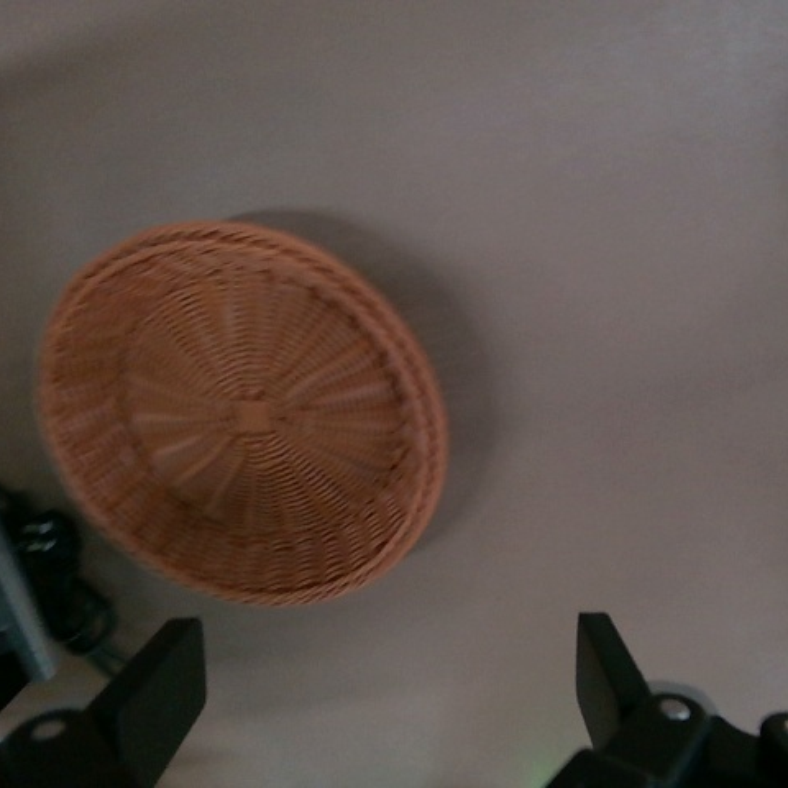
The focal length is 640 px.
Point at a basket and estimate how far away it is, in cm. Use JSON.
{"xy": [240, 406], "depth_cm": 47.9}
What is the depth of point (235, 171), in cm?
43.4
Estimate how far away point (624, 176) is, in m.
0.422
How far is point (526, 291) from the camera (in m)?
0.453
